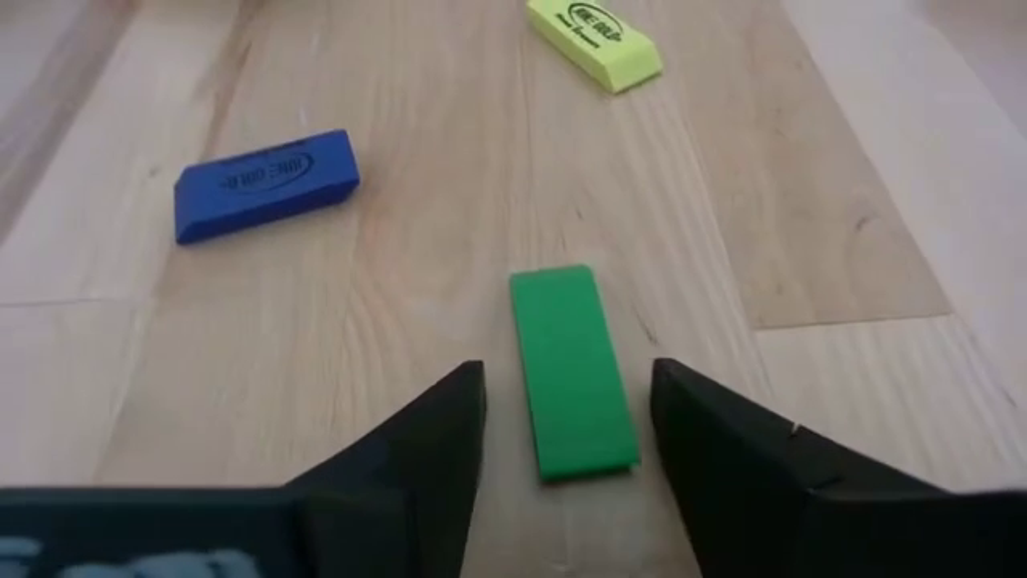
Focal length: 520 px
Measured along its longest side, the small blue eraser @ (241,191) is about 47 millimeters.
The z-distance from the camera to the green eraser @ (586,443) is 102 millimeters.
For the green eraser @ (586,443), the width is 19 millimeters.
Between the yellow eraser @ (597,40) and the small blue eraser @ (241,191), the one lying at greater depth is the yellow eraser.
